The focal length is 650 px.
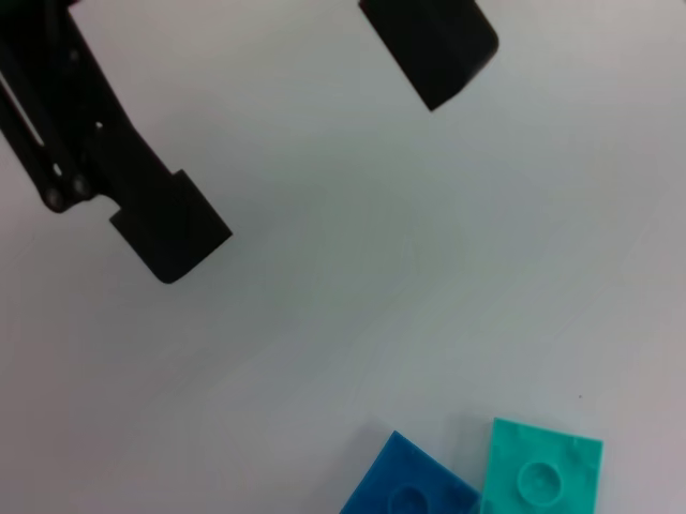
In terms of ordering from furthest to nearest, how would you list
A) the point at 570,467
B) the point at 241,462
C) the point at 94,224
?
the point at 94,224
the point at 241,462
the point at 570,467

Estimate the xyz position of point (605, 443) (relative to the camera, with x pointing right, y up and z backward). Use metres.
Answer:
(0.083, -0.056, -0.203)

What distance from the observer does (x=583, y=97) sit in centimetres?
24.0

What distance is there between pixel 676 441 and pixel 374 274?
4.25 inches

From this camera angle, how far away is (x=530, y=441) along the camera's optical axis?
0.198 meters

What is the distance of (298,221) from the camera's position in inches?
9.72

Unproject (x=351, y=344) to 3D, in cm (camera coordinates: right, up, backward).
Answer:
(0.5, -2.9, -22.8)

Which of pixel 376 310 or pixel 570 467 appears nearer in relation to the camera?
pixel 570 467

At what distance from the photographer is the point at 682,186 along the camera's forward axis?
22.3 cm

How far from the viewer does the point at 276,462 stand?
0.722 feet

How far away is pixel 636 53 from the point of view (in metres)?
0.242

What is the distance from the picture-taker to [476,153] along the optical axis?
241 mm

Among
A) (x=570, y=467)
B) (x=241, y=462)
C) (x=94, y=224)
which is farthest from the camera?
(x=94, y=224)

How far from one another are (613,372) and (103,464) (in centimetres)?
17.5

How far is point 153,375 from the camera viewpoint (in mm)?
238

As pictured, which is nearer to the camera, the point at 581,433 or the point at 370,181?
the point at 581,433

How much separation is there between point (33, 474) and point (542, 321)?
186mm

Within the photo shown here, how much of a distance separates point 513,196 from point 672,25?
0.290ft

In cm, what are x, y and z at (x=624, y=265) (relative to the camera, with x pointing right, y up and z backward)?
(9.6, -0.1, -21.9)

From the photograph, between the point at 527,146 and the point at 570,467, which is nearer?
the point at 570,467

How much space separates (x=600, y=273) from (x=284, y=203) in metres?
0.115

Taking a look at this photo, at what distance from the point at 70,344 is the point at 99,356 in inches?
0.53

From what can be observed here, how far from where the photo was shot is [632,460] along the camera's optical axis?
0.200m
